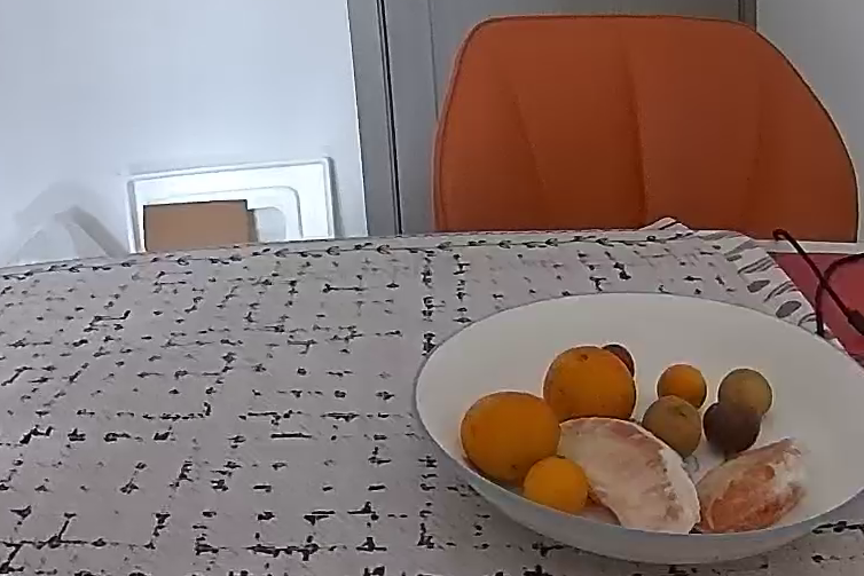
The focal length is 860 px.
**Question:** More than 2.4cm wide: is that true of the small orange fruit at (511, 428)? Return a boolean.
**Answer:** true

**Question:** Could you work out the distance between the round brown-green fruit at (740, 387) and the white bowl at (830, 403)?
**Answer:** around 4.3cm

**Question:** Distance of the small orange fruit at (511, 428) from the lens?
**Answer:** around 32.5cm

